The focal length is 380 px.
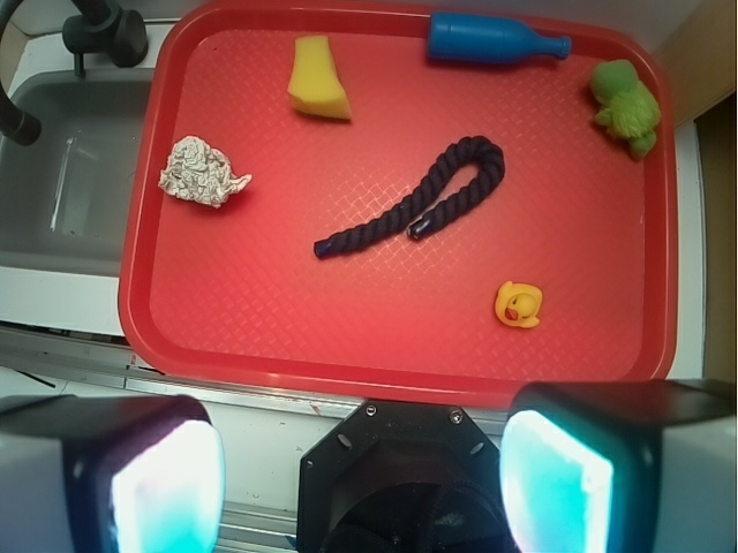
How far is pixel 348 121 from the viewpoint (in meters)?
0.300

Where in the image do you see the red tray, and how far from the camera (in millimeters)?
[381,375], 278 millimeters

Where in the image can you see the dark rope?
(418, 205)

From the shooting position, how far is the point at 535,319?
10.56 inches

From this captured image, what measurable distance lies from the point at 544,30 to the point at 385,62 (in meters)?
0.130

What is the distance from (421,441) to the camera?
254 mm

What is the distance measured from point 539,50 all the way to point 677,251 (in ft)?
0.614

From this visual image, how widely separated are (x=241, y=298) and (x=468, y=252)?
176 mm

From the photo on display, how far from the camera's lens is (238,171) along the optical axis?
0.978ft

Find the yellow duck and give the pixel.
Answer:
[518,304]

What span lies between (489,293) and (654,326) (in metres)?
0.128

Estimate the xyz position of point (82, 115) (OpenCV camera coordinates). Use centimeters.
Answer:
(-23.1, -14.4, 30.9)

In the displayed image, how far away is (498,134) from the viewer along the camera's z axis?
0.296 m

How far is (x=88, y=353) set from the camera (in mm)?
291

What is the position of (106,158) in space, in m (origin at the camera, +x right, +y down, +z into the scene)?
(-0.203, -0.103, 0.305)

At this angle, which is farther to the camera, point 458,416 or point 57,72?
point 57,72

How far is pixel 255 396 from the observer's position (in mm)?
284

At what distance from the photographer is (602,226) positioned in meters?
0.288
